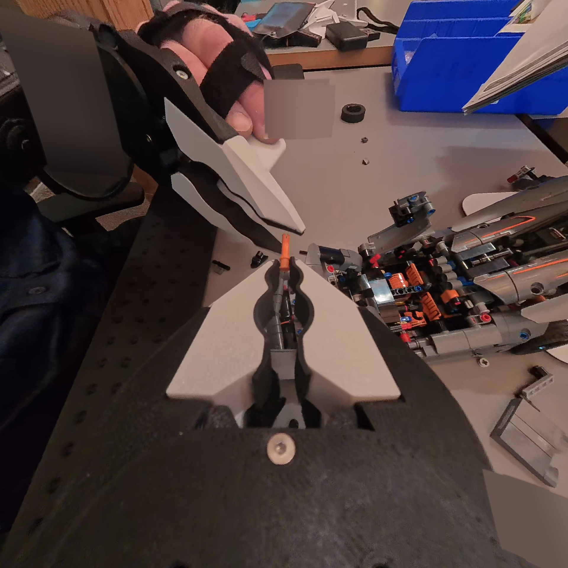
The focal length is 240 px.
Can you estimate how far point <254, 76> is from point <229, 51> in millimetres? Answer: 17 millimeters
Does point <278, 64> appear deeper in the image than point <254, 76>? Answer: yes
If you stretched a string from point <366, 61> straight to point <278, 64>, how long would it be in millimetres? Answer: 207 millimeters
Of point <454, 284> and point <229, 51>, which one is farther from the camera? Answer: point <454, 284>
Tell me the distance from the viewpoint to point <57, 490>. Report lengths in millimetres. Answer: 169 millimeters
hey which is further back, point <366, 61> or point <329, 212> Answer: point <366, 61>
